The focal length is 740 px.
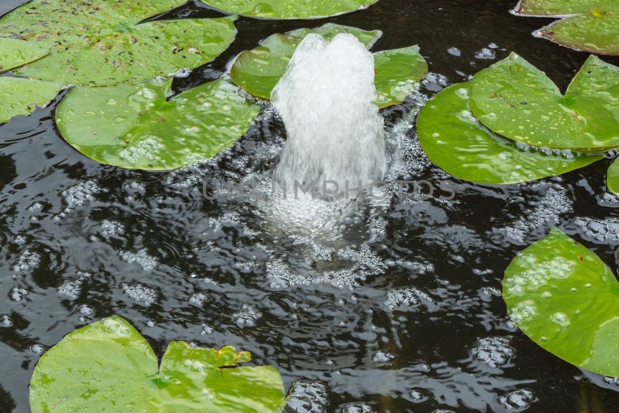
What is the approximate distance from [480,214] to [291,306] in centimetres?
66

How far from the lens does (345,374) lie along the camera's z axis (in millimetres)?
1861

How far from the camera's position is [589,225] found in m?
2.20

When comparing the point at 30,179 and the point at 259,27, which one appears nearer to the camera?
the point at 30,179

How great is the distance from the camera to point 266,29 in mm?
2933

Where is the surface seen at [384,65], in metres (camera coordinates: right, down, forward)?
(0.28, -0.52, 2.72)

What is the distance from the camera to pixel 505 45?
113 inches

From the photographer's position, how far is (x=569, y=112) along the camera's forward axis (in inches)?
95.7

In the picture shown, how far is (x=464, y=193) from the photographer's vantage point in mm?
2315

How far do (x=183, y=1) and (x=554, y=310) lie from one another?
1.92 meters

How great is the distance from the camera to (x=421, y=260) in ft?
6.95

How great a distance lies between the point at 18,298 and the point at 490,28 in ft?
6.64

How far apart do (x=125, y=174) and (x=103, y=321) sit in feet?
1.94

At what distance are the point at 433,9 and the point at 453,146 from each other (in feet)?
2.97

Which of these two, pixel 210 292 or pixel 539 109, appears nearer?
pixel 210 292

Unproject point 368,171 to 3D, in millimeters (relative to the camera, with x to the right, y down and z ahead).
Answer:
(193, -112, 2396)

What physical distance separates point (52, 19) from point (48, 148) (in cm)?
72

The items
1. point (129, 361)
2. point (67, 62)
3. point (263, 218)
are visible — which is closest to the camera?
point (129, 361)

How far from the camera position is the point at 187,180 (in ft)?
7.68

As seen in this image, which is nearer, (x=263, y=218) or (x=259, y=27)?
(x=263, y=218)

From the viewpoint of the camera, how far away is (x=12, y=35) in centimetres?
283

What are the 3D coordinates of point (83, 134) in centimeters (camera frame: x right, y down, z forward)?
(-74, -23, 243)

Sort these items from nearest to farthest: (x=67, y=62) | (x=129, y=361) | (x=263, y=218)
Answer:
(x=129, y=361)
(x=263, y=218)
(x=67, y=62)
